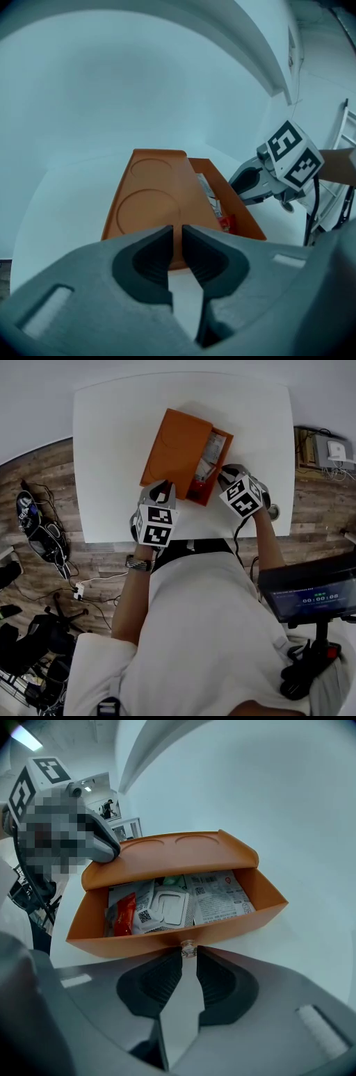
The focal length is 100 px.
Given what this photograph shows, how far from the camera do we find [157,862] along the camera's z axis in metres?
0.145

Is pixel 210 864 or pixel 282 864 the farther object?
pixel 282 864

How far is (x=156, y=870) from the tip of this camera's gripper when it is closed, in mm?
98

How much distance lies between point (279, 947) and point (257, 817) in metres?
0.394

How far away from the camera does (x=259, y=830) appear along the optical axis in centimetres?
25.9

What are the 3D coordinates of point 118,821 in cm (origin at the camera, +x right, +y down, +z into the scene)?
(-104.5, -127.1, 145.5)

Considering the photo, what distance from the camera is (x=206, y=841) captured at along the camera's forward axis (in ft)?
0.569

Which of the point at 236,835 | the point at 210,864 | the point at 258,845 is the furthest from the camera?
the point at 236,835

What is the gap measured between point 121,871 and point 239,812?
1.457 feet

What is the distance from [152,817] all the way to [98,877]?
4.307 feet

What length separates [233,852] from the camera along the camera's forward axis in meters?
0.146

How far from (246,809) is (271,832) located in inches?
4.93

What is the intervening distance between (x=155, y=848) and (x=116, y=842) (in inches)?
2.61

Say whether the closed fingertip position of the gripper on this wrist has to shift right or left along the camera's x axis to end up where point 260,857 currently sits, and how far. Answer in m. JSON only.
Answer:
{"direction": "right", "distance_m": 0.295}

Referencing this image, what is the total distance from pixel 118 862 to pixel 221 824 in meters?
0.463

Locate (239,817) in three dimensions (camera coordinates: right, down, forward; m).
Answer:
(0.227, -0.314, 0.298)

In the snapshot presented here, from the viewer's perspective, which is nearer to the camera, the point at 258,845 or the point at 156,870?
the point at 156,870

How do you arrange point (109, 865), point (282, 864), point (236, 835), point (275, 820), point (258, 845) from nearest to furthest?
point (109, 865)
point (275, 820)
point (282, 864)
point (258, 845)
point (236, 835)

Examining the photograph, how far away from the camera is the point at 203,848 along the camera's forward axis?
0.504ft

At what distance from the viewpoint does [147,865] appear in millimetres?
143

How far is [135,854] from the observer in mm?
162

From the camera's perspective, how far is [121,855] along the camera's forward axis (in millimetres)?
167

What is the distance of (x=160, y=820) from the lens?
3.023ft

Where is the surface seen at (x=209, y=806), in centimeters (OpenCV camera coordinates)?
(13.6, -43.8, 38.3)

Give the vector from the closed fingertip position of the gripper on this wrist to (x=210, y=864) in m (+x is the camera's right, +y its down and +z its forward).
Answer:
(0.035, -0.097, 0.024)
